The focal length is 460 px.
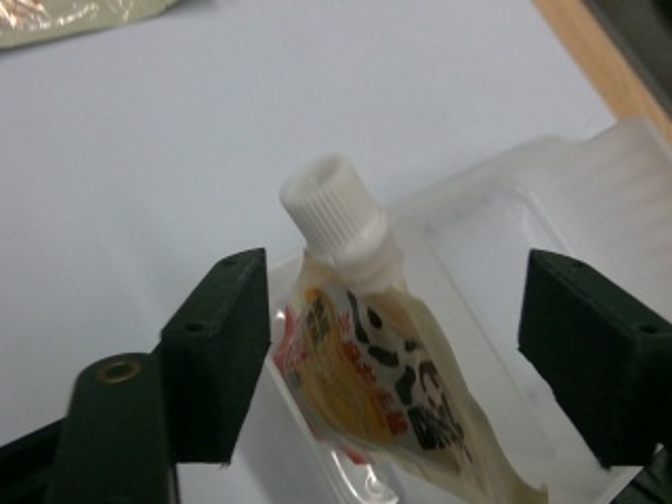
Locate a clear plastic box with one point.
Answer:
[668, 242]

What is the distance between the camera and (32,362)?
0.214 m

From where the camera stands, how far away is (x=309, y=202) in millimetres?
91

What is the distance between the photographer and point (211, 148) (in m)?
0.269

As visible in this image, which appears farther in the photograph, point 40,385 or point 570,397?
point 40,385

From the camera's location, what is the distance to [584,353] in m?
0.076

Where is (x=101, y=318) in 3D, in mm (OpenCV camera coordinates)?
(-114, 32, 227)

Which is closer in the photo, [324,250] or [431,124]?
[324,250]

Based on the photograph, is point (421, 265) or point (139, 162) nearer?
point (139, 162)

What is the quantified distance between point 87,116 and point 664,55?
67.89 inches

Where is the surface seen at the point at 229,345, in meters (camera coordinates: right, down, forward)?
(-0.017, 0.015, 0.075)

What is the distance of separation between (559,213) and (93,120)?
0.293 metres

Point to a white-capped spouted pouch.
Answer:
(374, 368)

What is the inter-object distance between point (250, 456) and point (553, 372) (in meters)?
0.176

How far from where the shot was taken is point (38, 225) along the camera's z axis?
0.766ft

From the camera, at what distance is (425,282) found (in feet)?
0.904

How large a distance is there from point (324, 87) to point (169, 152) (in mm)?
109

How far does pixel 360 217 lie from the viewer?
9.5 centimetres

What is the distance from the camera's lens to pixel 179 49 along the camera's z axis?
0.285m
